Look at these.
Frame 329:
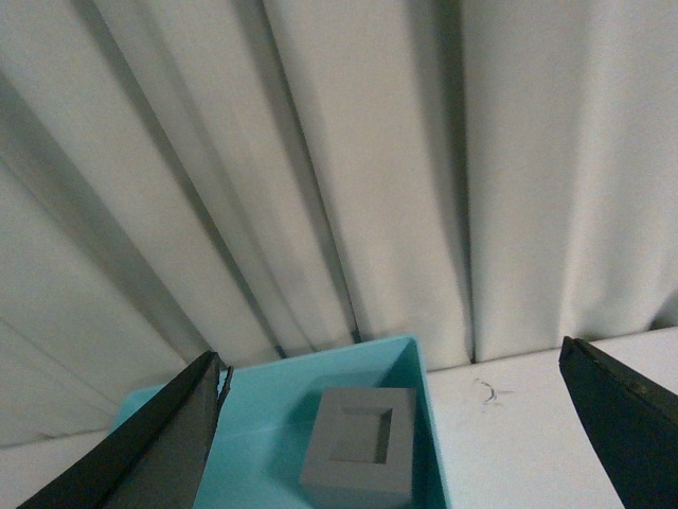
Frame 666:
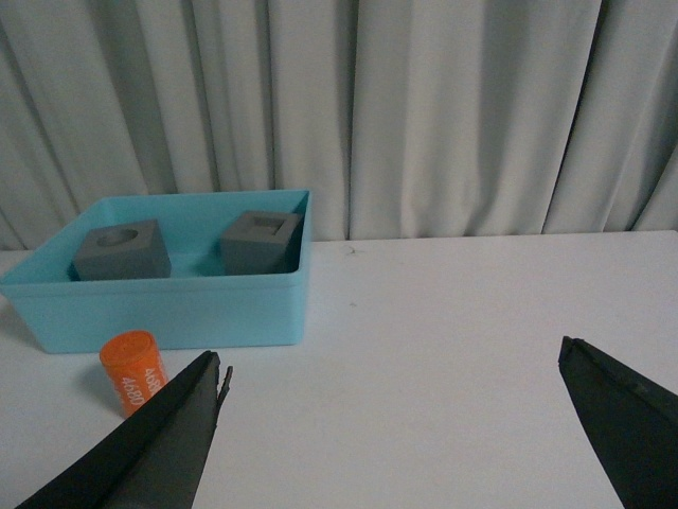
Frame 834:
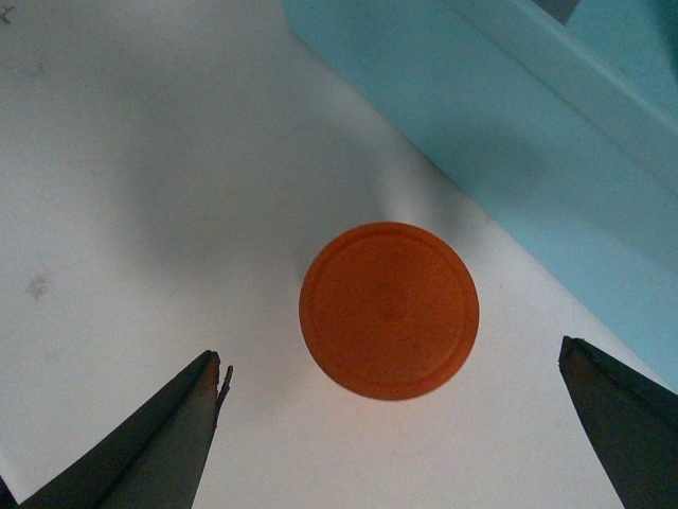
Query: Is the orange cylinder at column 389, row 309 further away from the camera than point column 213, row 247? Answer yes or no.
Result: No.
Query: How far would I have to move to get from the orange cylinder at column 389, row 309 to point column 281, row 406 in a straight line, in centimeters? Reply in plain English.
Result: A straight line from the orange cylinder at column 389, row 309 to point column 281, row 406 would be 9.3 cm long.
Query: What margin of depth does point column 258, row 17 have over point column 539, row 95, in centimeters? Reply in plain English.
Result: From the camera, point column 258, row 17 is more distant than point column 539, row 95 by 10.2 cm.
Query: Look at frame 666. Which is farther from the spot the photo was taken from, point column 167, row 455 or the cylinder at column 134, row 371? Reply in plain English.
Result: Between the cylinder at column 134, row 371 and point column 167, row 455, the one that lies farther from the camera is the cylinder at column 134, row 371.
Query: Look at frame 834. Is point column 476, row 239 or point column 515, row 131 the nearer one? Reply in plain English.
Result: Looking at point column 476, row 239 and point column 515, row 131, the camera sits closer to point column 515, row 131.
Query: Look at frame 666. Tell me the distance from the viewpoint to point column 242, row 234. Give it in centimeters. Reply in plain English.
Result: The scene depth at point column 242, row 234 is 53.8 cm.
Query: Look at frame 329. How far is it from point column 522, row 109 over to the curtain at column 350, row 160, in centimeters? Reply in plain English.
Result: The vector from point column 522, row 109 to the curtain at column 350, row 160 has a length of 11.3 cm.
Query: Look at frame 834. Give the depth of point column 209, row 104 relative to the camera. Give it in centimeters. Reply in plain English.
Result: Point column 209, row 104 appears at a camera distance of 20.8 cm.
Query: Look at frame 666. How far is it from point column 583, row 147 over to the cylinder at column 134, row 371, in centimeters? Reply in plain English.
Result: The straight-line distance between point column 583, row 147 and the cylinder at column 134, row 371 is 62.9 cm.
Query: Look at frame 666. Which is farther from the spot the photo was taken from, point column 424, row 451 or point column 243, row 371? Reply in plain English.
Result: Comparing how far point column 424, row 451 and point column 243, row 371 are from the camera, the farther is point column 243, row 371.
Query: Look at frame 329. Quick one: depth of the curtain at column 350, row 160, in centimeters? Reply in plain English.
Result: In camera coordinates, the curtain at column 350, row 160 has a depth of 29.3 cm.
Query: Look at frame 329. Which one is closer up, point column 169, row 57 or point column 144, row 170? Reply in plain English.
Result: Between point column 169, row 57 and point column 144, row 170, the one closer to the camera is point column 169, row 57.
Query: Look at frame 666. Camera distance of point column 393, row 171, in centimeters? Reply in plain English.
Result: The camera sees point column 393, row 171 at a depth of 61.8 cm.
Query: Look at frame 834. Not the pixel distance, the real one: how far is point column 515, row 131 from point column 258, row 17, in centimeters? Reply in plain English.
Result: Measured in 3D, the distance from point column 515, row 131 to point column 258, row 17 is 15.6 cm.
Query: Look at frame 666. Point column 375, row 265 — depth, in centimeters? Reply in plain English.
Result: Seen from the camera, point column 375, row 265 lies at a depth of 63.1 cm.
